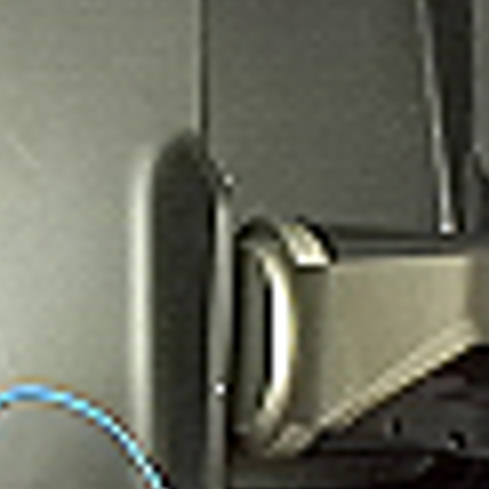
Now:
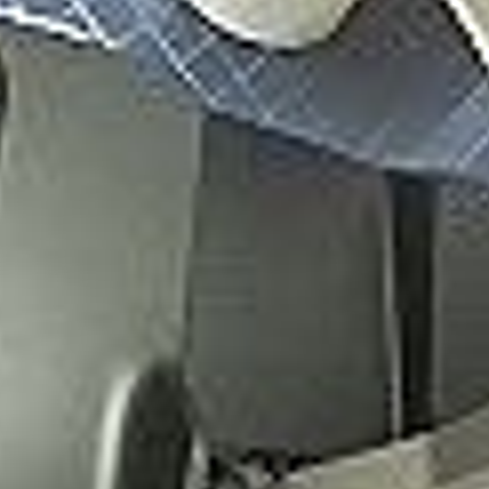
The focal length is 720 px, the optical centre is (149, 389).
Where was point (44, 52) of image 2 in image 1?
out of view
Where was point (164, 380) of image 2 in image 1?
[187, 154]
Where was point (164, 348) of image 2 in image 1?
[185, 124]
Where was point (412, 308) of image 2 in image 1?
[457, 53]
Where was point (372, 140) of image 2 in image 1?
out of view
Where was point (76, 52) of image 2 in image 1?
out of view
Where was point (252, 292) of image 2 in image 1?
[279, 55]
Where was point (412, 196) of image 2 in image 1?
out of view
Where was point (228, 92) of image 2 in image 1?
out of view
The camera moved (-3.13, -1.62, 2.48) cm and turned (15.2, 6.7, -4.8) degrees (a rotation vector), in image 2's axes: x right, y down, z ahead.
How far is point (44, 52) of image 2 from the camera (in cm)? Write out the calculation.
In image 1: out of view, so can't triangulate
Depth ~ 43.4 cm
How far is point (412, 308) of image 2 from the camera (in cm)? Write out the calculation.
In image 1: (457, 53)
Lens distortion: small
With the camera's turn undone = (457, 53) rotated by (-15.2, -6.7, 4.8) degrees = (359, 293)
Parallax in x = 359 - 412 = -53 px
Pixels from centre = 359 - 149 = 210 px
Depth = (focal length * move right - pixels from centre * move ahead) / parallax = (720 * (-3.13) - 210 * 2.48) / (-53) = (-2253.6 - 520.8) / (-53) = -2774.4 / (-53) = 52.3 cm
